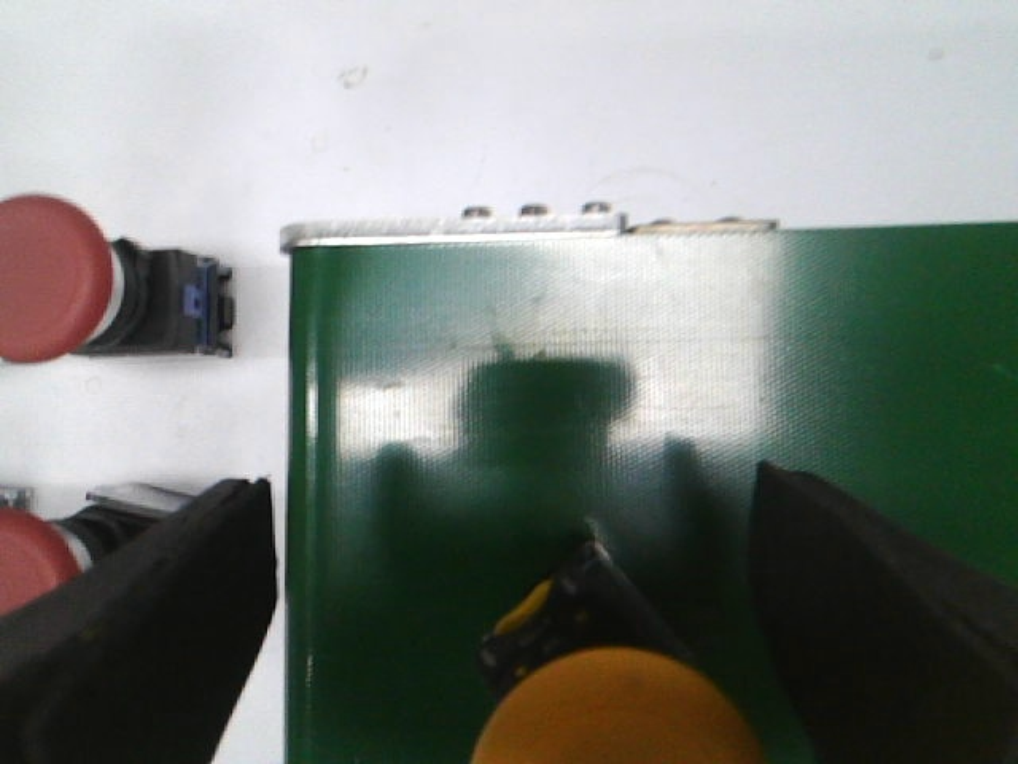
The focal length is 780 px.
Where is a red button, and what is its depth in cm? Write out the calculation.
Pixel: (54, 253)
Endpoints: (56, 199), (56, 355)
Size in the image = 355 − 199 = 156 px
True size ≈ 3.5 cm
Depth = focal length × true size ÷ size in the image = 780 × 3.5 ÷ 156 = 17.5 cm
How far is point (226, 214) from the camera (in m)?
0.251
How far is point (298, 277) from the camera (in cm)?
17.9
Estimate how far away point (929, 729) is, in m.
0.074
